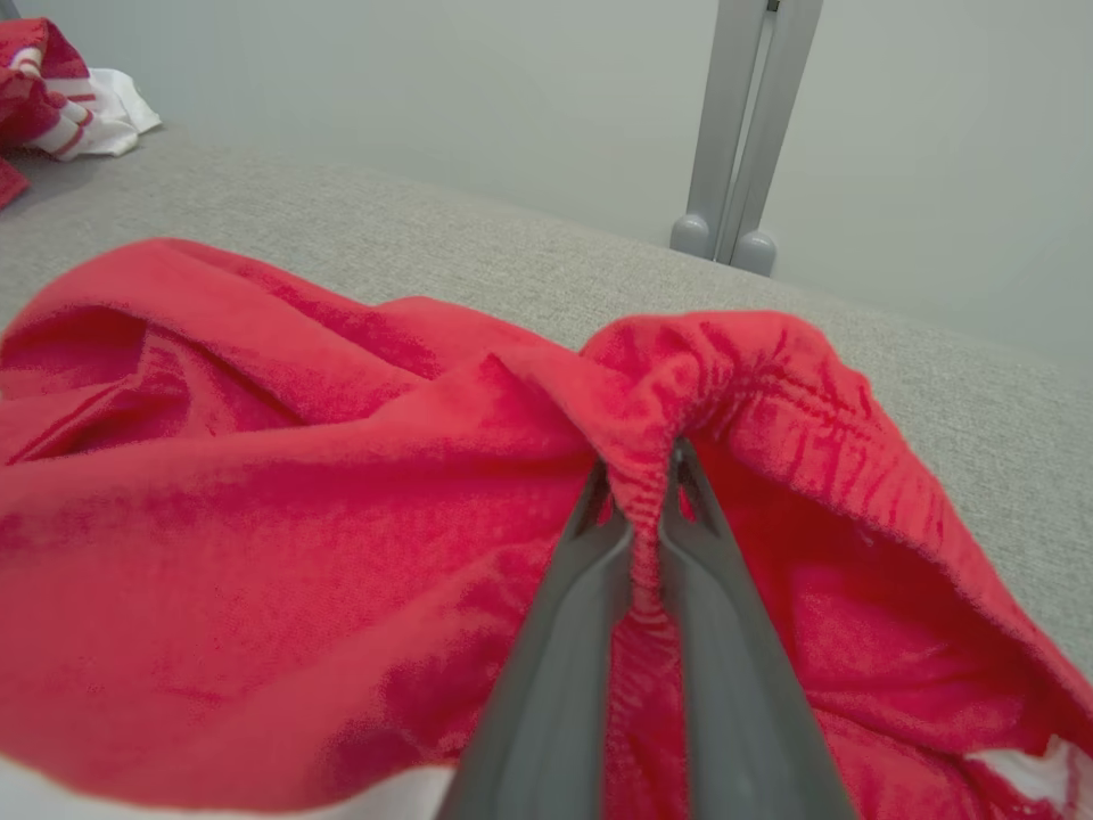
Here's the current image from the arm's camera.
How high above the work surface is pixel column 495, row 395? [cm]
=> 5.9 centimetres
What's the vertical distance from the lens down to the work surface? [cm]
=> 13.9 centimetres
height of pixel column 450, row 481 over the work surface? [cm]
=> 4.7 centimetres
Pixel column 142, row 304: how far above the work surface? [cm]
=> 5.9 centimetres
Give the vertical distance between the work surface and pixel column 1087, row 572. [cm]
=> 0.0 centimetres
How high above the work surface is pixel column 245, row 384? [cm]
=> 4.4 centimetres
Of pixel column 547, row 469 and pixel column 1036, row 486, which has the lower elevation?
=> pixel column 1036, row 486
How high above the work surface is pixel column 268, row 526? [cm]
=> 3.7 centimetres
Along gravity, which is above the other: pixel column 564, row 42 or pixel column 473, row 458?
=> pixel column 473, row 458
